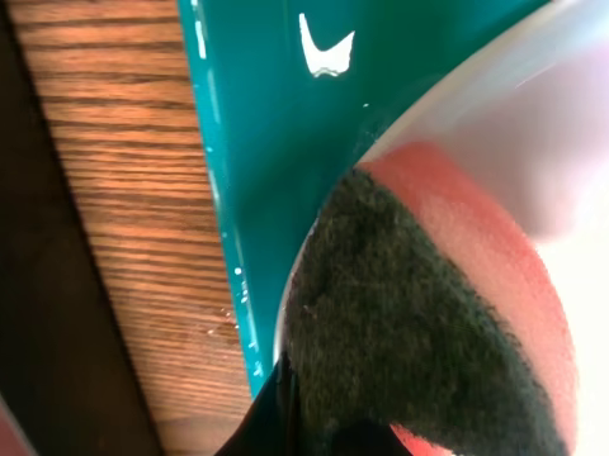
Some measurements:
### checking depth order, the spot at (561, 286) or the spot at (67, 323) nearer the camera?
Closer: the spot at (561, 286)

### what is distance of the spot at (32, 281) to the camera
Approximately 10.2 centimetres.

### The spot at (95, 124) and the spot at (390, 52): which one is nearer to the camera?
The spot at (390, 52) is nearer the lens.

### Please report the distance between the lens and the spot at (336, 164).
8.9 centimetres from the camera.

